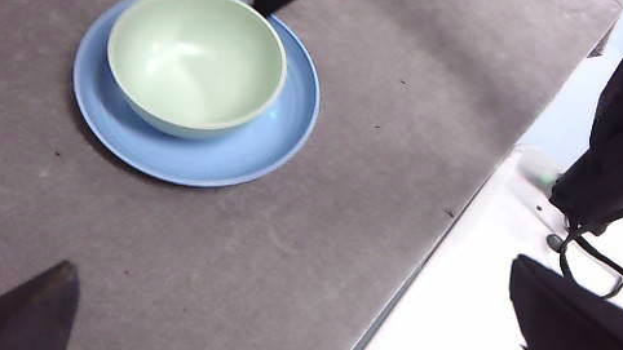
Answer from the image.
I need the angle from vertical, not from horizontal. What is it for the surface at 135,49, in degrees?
38°
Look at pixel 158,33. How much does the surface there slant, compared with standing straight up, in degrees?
33°
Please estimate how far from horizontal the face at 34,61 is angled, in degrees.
0°
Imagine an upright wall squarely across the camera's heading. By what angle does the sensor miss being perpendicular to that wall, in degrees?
40°
